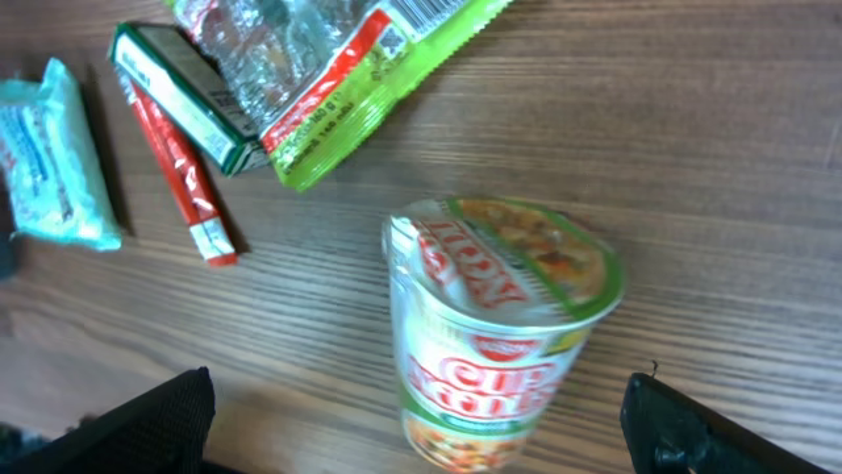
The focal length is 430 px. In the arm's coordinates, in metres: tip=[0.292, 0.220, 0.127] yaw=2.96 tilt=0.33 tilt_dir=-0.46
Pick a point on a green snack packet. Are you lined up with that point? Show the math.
Green snack packet: at (322, 59)
Going straight down, the gripper lands at: (503, 219)
Error right in the picture ≈ -0.079 m
Error up in the picture ≈ 0.075 m
Picture right, in the arm's axes = (cos(yaw), sin(yaw)) = (cos(2.96), sin(2.96)) = (-0.984, 0.181)
Picture up, in the arm's axes = (-sin(yaw), cos(yaw)) = (-0.181, -0.984)
Move = error right × picture right + error up × picture up = -0.079 × (-0.984, 0.181) + 0.075 × (-0.181, -0.984) = (0.064, -0.088) m
New position = tip + move = (0.292, 0.220) + (0.064, -0.088) = (0.356, 0.132) m
Length of the move = √(0.064² + (-0.088)²) = 0.109 m
Lined up (within 0.02 m)? 0.109 ≥ 0.02, so no
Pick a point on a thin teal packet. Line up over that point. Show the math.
Thin teal packet: at (62, 211)
Going straight down, the gripper lands at: (503, 219)
Error right in the picture ≈ -0.299 m
Error up in the picture ≈ -0.017 m
Picture right, in the arm's axes = (cos(yaw), sin(yaw)) = (cos(2.96), sin(2.96)) = (-0.984, 0.181)
Picture up, in the arm's axes = (-sin(yaw), cos(yaw)) = (-0.181, -0.984)
Move = error right × picture right + error up × picture up = -0.299 × (-0.984, 0.181) + (-0.017) × (-0.181, -0.984) = (0.297, -0.037) m
New position = tip + move = (0.292, 0.220) + (0.297, -0.037) = (0.589, 0.183) m
Length of the move = √(0.297² + (-0.037)²) = 0.299 m
Lined up before moving (within 0.02 m)? 0.299 ≥ 0.02, so no
